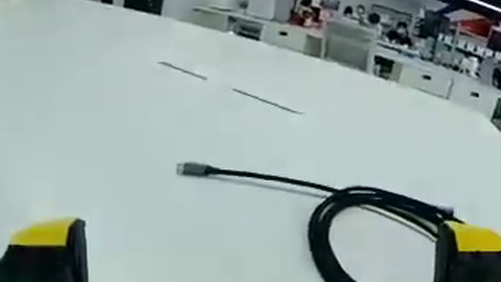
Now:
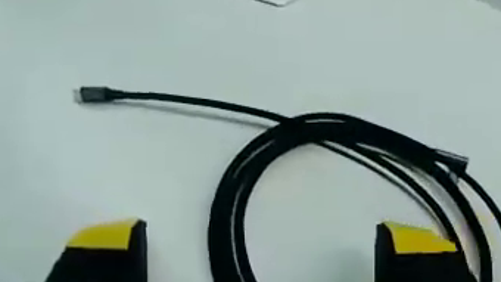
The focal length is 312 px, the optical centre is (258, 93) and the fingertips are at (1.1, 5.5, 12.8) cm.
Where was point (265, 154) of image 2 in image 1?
[330, 211]
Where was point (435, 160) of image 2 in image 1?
[436, 213]
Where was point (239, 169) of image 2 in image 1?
[320, 218]
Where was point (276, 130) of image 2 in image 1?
[332, 197]
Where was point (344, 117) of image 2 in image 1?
[374, 189]
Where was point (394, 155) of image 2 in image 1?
[414, 214]
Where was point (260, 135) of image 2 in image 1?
[324, 200]
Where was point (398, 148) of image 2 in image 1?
[415, 209]
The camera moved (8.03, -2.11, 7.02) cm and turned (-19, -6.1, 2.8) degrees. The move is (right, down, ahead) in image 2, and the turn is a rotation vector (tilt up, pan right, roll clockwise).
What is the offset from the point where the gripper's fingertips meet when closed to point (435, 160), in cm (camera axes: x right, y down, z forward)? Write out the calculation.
Same point in image 1: (436, 213)
Lens distortion: too large to triangulate
Depth by eye ~ 16.8 cm
Right of the camera ~ 10.9 cm
Down from the camera ~ 4.1 cm
Offset = (right, down, depth) - fingertips = (10.9, 4.1, 16.8) - (1.1, 5.5, 12.8) = (9.8, -1.4, 4.0) cm
Between the fingers? no
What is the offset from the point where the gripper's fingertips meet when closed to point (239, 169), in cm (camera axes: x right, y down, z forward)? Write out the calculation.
Same point in image 1: (320, 218)
Lens distortion: large, but it mostly cancels out here
Corrected for the turn = (320, 218) rotated by (19, 6.1, -2.8) degrees = (353, 106)
Shift in x = 353 - 239 = 114 px
Pixels from centre = 353 - 258 = 95 px
Depth = (focal length * move right - pixels from centre * move ahead) / shift = (312 * 8.03 - 95 * 7.02) / 114 = (2505.36 - 666.9) / 114 = 1838.46 / 114 = 16.1 cm
Right of the camera = (x - centre x) * depth / focal length = (239 - 258) * 16.1 / 312 = -1.0 cm
Down from the camera = (y - centre y) * depth / focal length = (169 - 93) * 16.1 / 312 = 3.9 cm
Offset = (right, down, depth) - fingertips = (-1.0, 3.9, 16.1) - (1.1, 5.5, 12.8) = (-2.1, -1.6, 3.3) cm
Between the fingers? no
